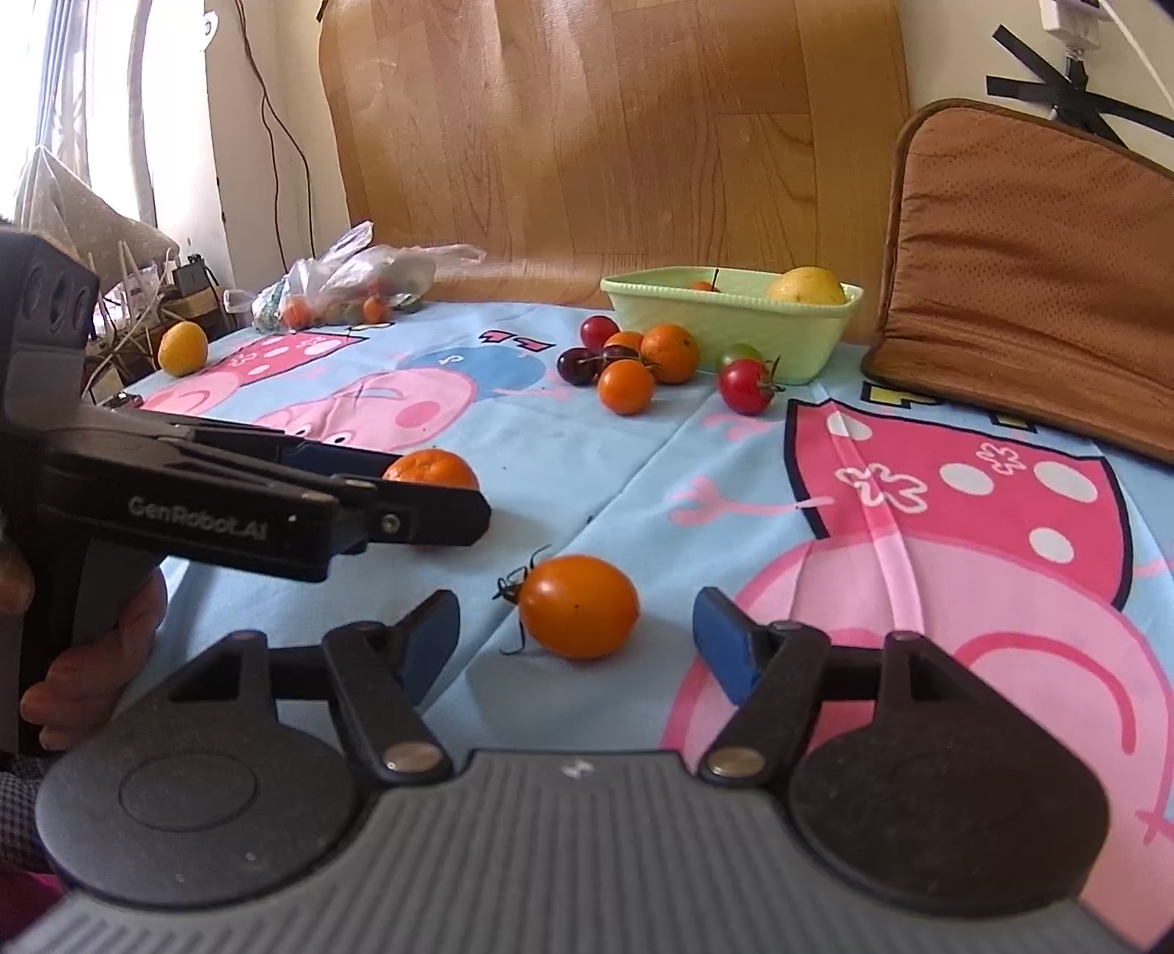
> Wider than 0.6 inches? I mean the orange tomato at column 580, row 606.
Yes.
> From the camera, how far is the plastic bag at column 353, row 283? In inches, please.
Depth: 21.9 inches.
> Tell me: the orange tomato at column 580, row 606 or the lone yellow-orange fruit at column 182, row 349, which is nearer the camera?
That would be the orange tomato.
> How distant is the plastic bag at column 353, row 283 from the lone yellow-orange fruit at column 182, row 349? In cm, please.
21.5 centimetres or so.
